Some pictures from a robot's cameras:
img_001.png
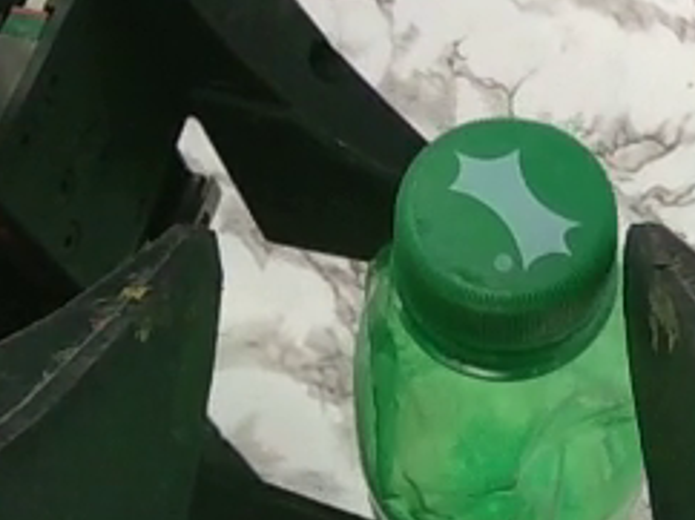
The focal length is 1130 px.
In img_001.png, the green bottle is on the right.
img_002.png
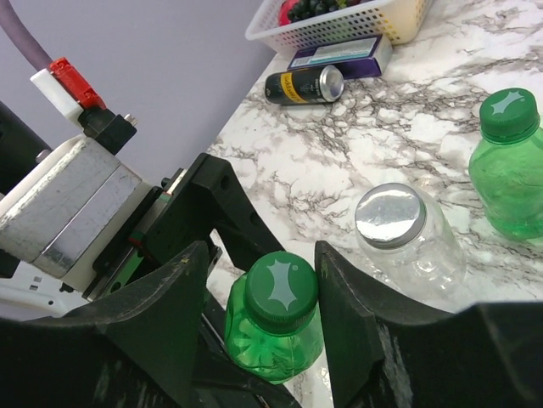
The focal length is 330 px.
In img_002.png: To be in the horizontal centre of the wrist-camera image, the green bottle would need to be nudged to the left.
